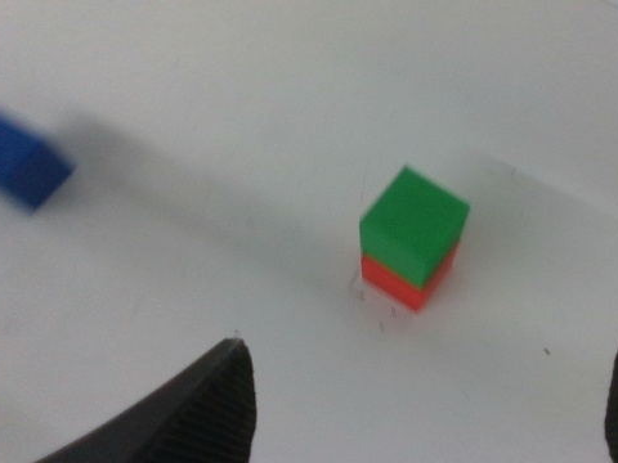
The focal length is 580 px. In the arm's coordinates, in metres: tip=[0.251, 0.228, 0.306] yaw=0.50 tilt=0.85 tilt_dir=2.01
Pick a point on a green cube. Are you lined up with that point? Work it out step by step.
Green cube: at (413, 220)
Spot straight below the gripper: below the picture
Gap right in the picture: about 0.015 m
Gap up in the picture: about 0.143 m
Picture right, in the arm's axes = (cos(yaw), sin(yaw)) = (cos(0.50), sin(0.50)) = (0.878, 0.479)
Picture up, in the arm's axes = (-sin(yaw), cos(yaw)) = (-0.479, 0.878)
Move = gap right * picture right + gap up * picture up = 0.015 * (0.878, 0.479) + 0.143 * (-0.479, 0.878) = (-0.055, 0.133) m
Goal = tip + move = (0.251, 0.228) + (-0.055, 0.133) = (0.196, 0.361) m
Distance to move = sqrt((-0.055)^2 + 0.133^2) = 0.144 m
Lined up (within 0.02 m)? 0.144 >= 0.02, so no
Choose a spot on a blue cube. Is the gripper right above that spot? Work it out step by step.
Blue cube: at (27, 169)
Spot straight below the gripper: below the picture
Gap right in the picture: about -0.262 m
Gap up in the picture: about 0.216 m
Picture right, in the arm's axes = (cos(yaw), sin(yaw)) = (cos(0.50), sin(0.50)) = (0.878, 0.479)
Picture up, in the arm's axes = (-sin(yaw), cos(yaw)) = (-0.479, 0.878)
Move = gap right * picture right + gap up * picture up = -0.262 * (0.878, 0.479) + 0.216 * (-0.479, 0.878) = (-0.334, 0.064) m
Goal = tip + move = (0.251, 0.228) + (-0.334, 0.064) = (-0.083, 0.292) m
Distance to move = sqrt((-0.334)^2 + 0.064^2) = 0.340 m
Lined up (within 0.02 m)? 0.340 >= 0.02, so no
